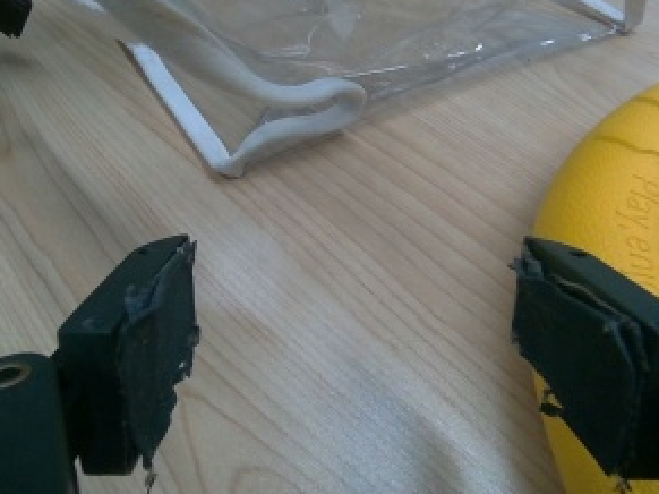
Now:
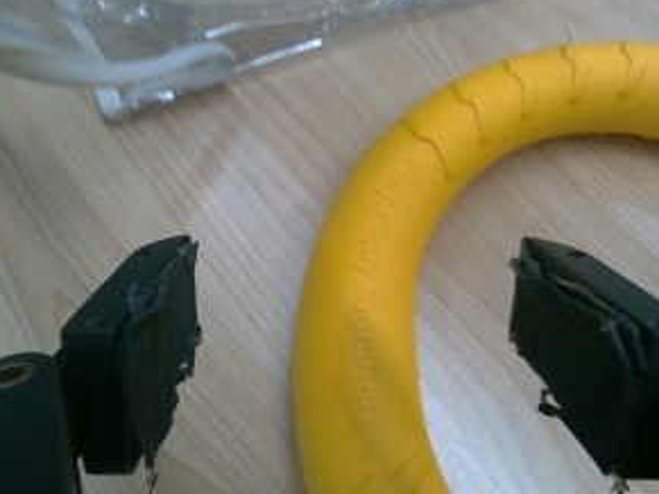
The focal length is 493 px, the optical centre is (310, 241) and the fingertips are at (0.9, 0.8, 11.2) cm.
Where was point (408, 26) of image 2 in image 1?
[524, 68]
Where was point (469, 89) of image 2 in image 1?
out of view
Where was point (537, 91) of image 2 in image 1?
out of view
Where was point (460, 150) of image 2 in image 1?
out of view
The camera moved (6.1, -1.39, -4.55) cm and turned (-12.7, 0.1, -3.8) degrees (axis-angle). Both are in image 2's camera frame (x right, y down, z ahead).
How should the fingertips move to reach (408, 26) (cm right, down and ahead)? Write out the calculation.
In image 1: (524, 68)
Lens distortion: small
Without the rotation = (524, 68) rotated by (12.7, -0.1, 3.8) degrees = (562, -50)
Shift in x = 562 - 408 = 154 px
Pixels from centre = 562 - 310 = 252 px
Depth = (focal length · move right - pixels from centre · move ahead) / shift = (493 · 6.1 - 252 · (-4.55)) / 154 = (3007.3 - (-1146.6)) / 154 = 4153.9 / 154 = 27.0 cm
Right of the camera = (x - centre x) · depth / focal length = (408 - 310) · 27.0 / 493 = 5.4 cm
Down from the camera = (y - centre y) · depth / focal length = (26 - 241) · 27.0 / 493 = -11.8 cm
Offset = (right, down, depth) - fingertips = (5.4, -11.8, 27.0) - (0.9, 0.8, 11.2) = (4.5, -12.6, 15.8) cm
Between the fingers? no
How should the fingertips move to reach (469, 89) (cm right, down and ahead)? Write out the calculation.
In image 1: out of view, so can't triangulate
Depth by eye ≈ 19.5 cm
Right of the camera = (x - centre x) · depth / focal length = (469 - 310) · 19.5 / 493 = 6.3 cm
Down from the camera = (y - centre y) · depth / focal length = (89 - 241) · 19.5 / 493 = -6.0 cm
Offset = (right, down, depth) - fingertips = (6.3, -6.0, 19.5) - (0.9, 0.8, 11.2) = (5.4, -6.8, 8.3) cm
Between the fingers? no
